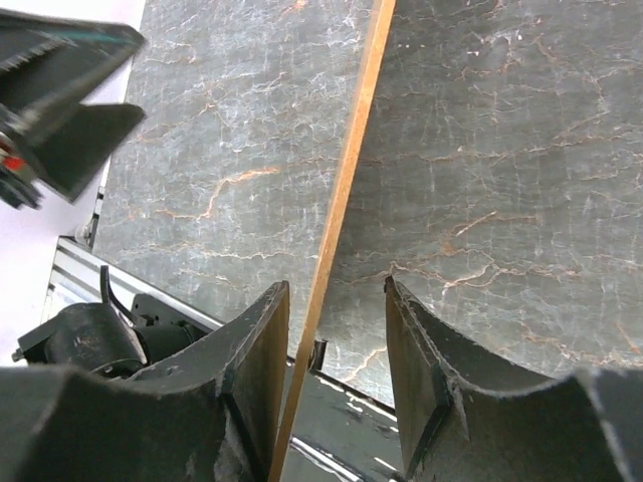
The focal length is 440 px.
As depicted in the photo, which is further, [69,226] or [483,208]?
[69,226]

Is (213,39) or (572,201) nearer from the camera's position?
(572,201)

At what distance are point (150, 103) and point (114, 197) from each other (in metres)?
0.132

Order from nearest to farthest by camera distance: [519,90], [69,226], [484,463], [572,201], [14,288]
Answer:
[484,463] → [572,201] → [519,90] → [14,288] → [69,226]

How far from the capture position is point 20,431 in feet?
0.105

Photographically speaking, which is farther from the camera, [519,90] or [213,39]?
[213,39]

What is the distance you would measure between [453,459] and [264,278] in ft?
1.225

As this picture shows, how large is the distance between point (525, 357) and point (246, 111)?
349mm

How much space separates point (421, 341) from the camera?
9.1cm

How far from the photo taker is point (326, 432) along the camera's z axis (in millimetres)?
375

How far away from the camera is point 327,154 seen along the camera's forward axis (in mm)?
397

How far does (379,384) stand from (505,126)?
0.224 metres

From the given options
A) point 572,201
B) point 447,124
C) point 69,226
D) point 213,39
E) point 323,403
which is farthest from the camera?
point 69,226

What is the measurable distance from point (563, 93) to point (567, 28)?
46 millimetres

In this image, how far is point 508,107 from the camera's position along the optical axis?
1.019ft

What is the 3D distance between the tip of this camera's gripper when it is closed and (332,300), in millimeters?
237

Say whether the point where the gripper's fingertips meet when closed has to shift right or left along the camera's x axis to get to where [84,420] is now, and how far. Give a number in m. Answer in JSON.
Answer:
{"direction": "left", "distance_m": 0.026}

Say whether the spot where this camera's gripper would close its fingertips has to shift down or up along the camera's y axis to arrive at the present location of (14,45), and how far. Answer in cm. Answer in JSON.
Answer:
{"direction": "up", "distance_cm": 10.5}

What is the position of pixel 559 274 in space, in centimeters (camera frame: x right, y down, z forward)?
(16.1, 2.3, 28.5)

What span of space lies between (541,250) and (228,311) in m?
0.302

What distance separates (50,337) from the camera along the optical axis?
0.366 metres

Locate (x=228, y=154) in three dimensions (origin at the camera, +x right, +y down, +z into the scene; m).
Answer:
(-0.098, -0.093, 0.469)

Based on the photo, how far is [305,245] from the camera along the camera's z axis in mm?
403

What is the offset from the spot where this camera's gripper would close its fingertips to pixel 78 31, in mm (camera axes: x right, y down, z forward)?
(-122, -118, 64)

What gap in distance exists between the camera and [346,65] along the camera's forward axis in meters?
0.392

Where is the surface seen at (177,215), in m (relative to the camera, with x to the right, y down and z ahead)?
(-0.165, -0.029, 0.508)

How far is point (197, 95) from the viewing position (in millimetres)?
503
